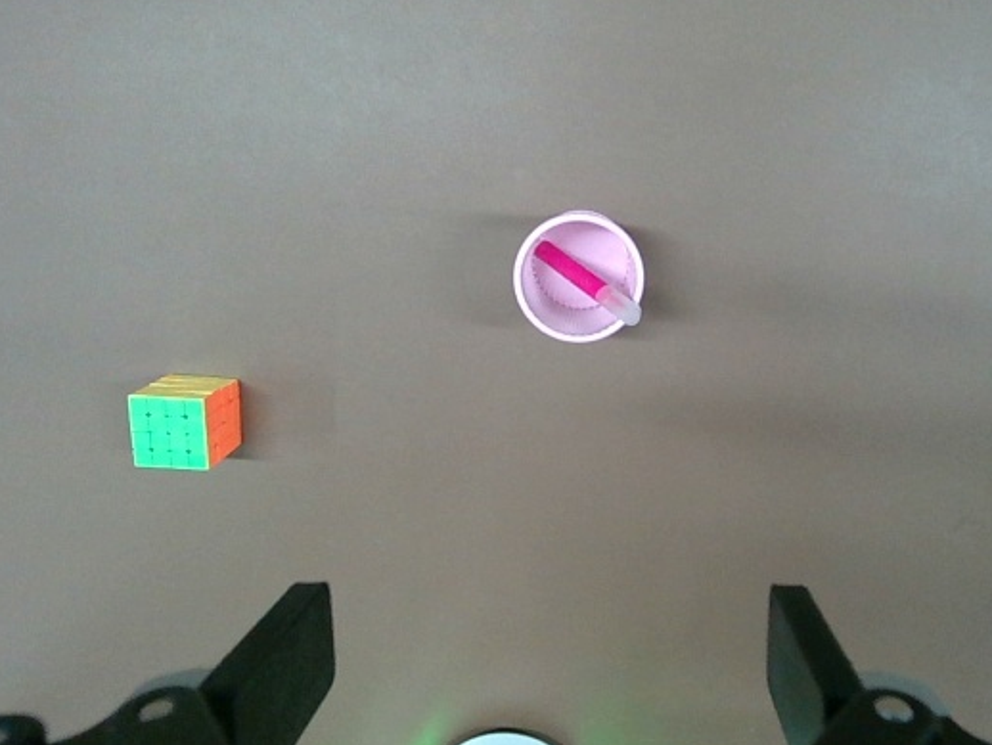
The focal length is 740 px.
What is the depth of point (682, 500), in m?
0.659
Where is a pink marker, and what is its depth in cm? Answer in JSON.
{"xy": [579, 274], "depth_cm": 54.5}
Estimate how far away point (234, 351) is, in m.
0.622
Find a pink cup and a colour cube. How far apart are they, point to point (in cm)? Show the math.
Pink cup: pixel (575, 313), depth ≈ 59.5 cm
Colour cube: pixel (182, 416), depth ≈ 57.4 cm
Difference in the image plane ≈ 31.6 cm
Depth difference = 59.5 − 57.4 = 2.1 cm
Distance = √(difference in the image plane² + depth difference²) = √(31.6² + 2.1²) = 31.7 cm
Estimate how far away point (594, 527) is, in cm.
66.4
